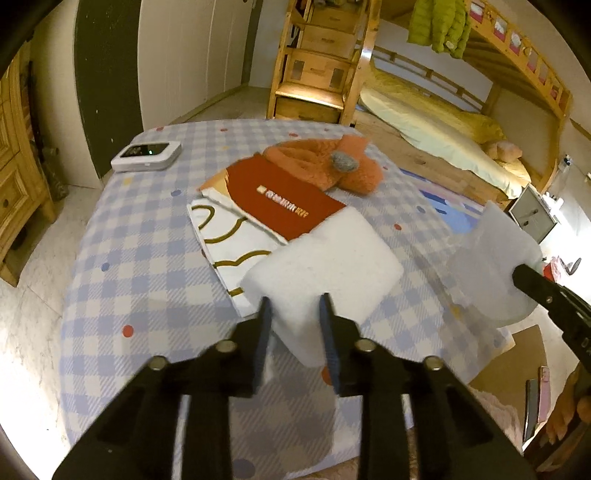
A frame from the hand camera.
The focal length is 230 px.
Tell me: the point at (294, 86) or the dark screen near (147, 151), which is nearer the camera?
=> the dark screen near (147, 151)
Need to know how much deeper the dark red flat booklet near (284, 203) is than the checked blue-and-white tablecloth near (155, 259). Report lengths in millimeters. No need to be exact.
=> 40 mm
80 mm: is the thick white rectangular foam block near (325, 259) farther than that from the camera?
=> yes
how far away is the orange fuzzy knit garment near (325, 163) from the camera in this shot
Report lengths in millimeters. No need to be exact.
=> 229 mm
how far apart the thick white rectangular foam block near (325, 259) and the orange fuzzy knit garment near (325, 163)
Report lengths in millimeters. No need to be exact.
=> 134 mm
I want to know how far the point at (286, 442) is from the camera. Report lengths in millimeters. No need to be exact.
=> 96 mm
